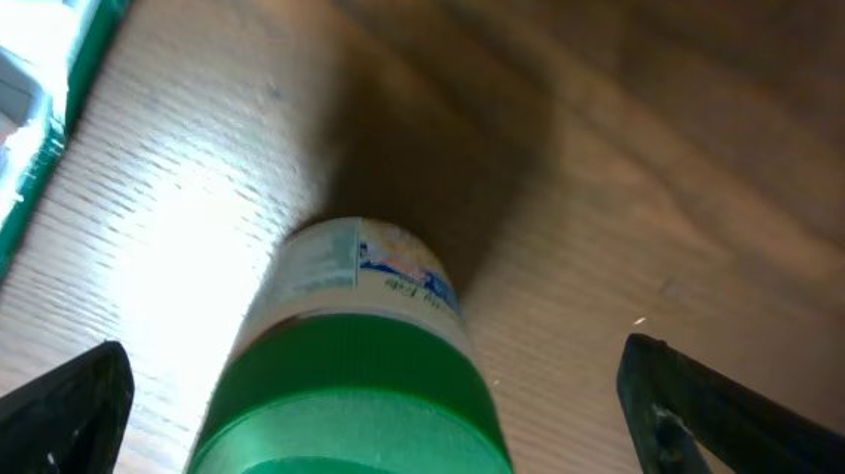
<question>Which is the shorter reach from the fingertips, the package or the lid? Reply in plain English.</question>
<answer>The lid is the nearer one.</answer>
